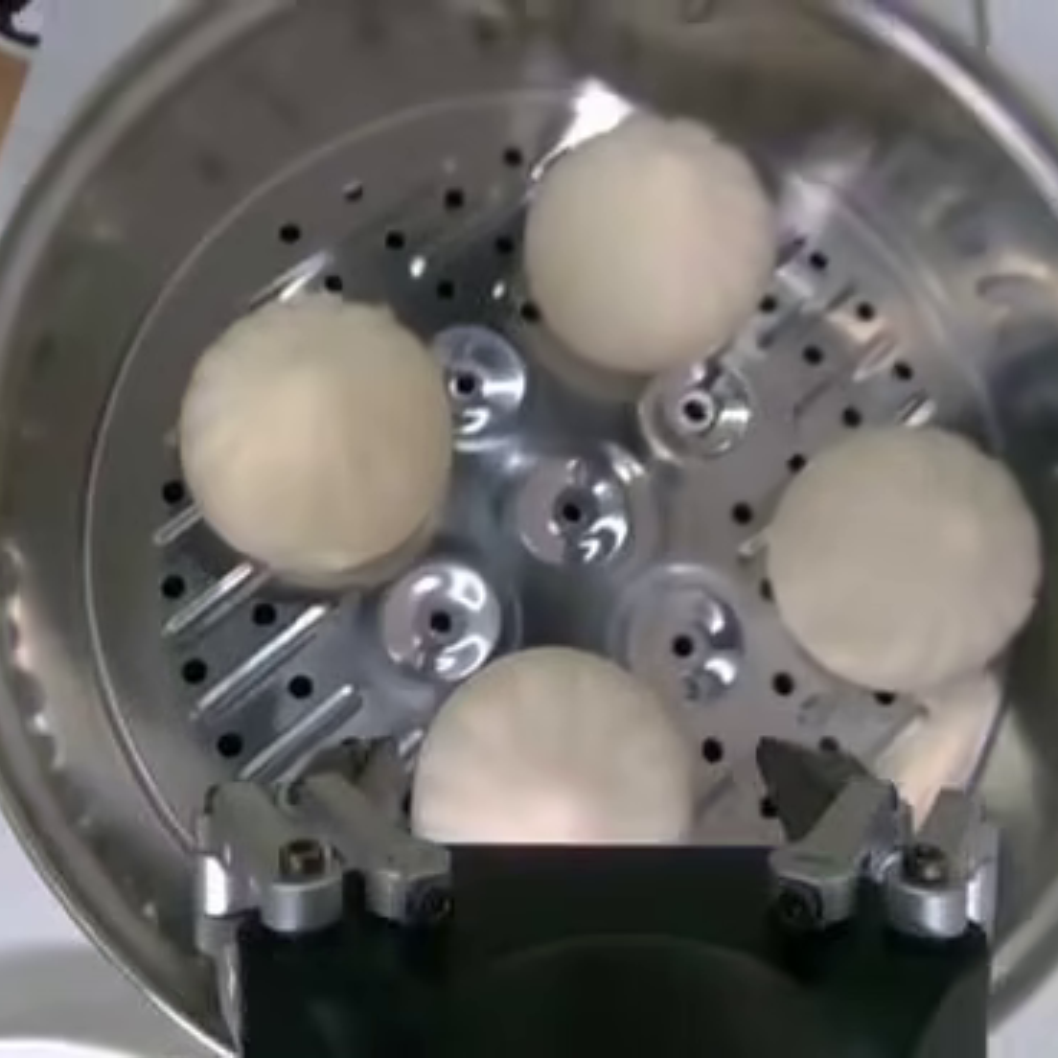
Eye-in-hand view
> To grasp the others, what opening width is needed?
7.3 cm.
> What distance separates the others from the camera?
24.5 cm.
